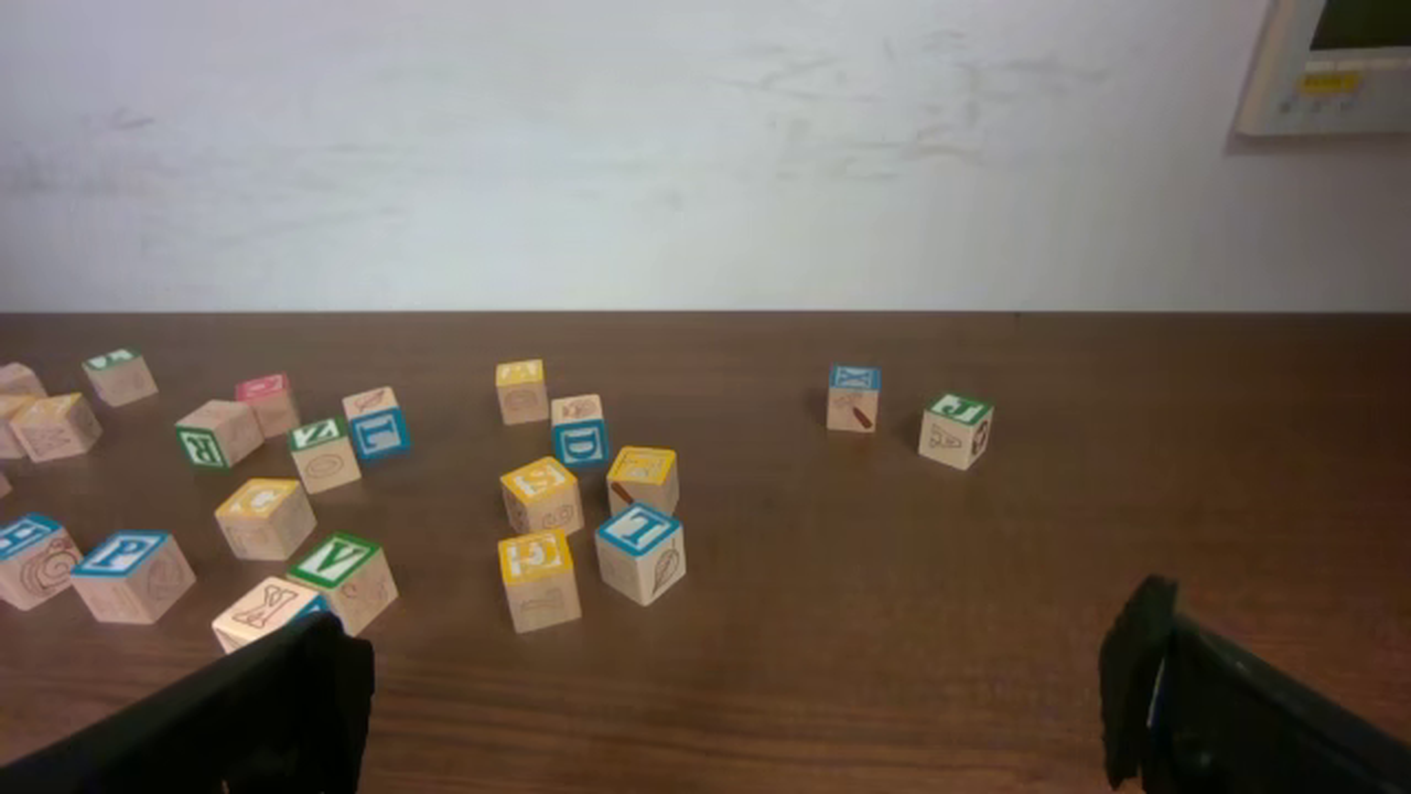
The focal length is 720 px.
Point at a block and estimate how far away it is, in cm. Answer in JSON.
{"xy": [135, 576], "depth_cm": 32.3}
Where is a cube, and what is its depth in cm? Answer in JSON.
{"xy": [536, 561], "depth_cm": 31.5}
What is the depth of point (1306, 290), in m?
0.579
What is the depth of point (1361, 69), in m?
0.492
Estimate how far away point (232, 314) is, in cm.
67.3
